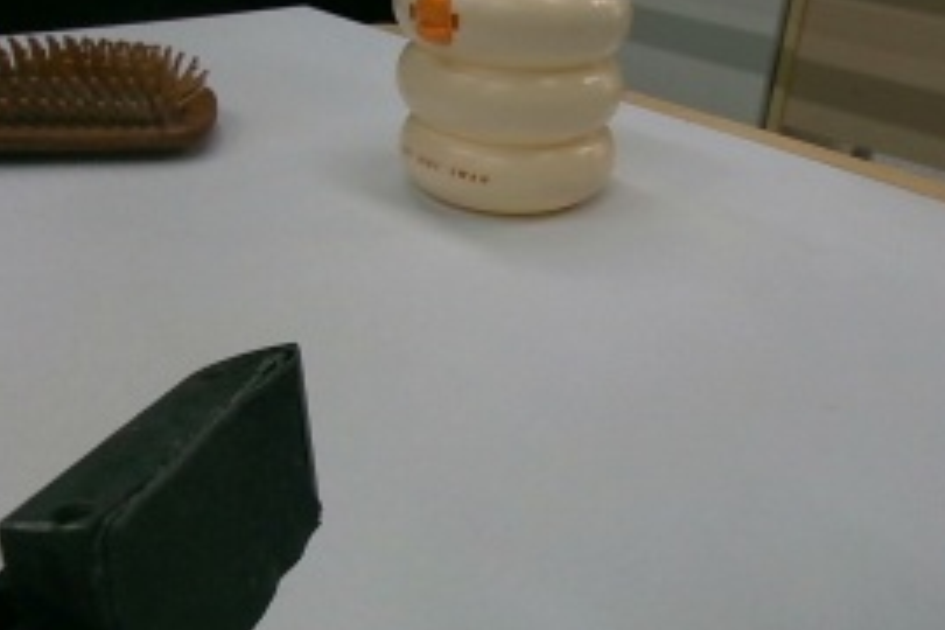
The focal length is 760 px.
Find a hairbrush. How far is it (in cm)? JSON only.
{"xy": [40, 99], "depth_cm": 35.5}
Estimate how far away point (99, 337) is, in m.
0.241
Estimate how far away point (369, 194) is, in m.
0.355
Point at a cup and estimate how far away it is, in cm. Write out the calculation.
Location: (509, 78)
Endpoints: (400, 84), (621, 84)
Apparent span = 621 - 400 = 221 px
Real span ~ 9.7 cm
Distance = focal length * real span / apparent span = 760 * 9.7 / 221 = 33.4 cm
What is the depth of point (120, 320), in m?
0.250
